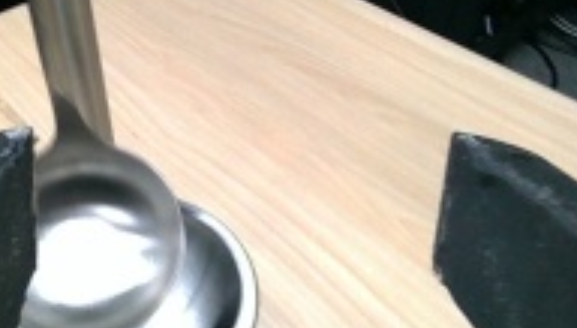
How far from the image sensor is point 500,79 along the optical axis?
0.50m

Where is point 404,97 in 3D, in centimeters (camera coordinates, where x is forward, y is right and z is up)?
(48.3, 7.9, 4.8)

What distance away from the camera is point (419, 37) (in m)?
0.54

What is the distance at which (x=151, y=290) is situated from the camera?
0.729ft

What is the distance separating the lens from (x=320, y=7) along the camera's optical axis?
0.56 metres

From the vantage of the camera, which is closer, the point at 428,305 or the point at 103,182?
the point at 103,182

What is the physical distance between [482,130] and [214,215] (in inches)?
7.54

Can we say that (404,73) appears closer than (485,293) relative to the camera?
No

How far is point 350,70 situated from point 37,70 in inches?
9.51

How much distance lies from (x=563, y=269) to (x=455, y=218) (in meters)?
0.02

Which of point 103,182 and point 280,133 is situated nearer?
point 103,182

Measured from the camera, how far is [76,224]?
8.84 inches

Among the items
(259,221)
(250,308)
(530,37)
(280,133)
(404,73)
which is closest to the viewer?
(250,308)

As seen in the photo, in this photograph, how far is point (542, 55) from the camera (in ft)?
5.57

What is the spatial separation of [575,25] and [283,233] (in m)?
1.61

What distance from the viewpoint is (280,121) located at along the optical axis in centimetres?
46.1

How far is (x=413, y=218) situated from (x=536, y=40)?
149.0 centimetres

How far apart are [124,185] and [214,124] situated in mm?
231

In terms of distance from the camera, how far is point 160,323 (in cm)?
33.6

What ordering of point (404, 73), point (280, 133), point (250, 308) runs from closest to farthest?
1. point (250, 308)
2. point (280, 133)
3. point (404, 73)

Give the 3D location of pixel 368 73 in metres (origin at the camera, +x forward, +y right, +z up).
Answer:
(0.503, 0.057, 0.068)

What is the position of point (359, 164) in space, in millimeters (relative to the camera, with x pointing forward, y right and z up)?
(436, 43, 1)

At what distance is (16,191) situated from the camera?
86mm
